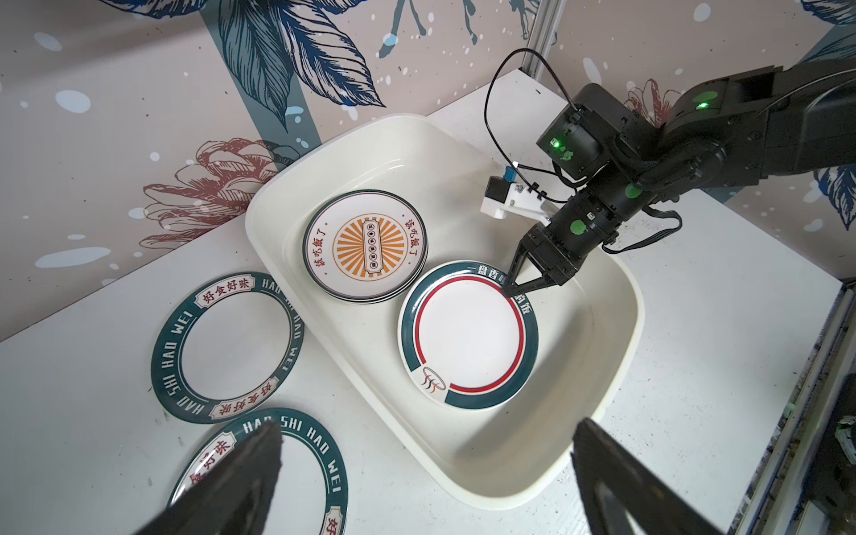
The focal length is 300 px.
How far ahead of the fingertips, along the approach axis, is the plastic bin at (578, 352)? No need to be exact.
About 24 cm
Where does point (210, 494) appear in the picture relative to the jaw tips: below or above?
Below
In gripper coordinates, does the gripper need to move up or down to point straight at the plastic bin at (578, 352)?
Down
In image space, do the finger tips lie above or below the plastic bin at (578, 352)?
Below
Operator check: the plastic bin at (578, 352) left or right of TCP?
Right
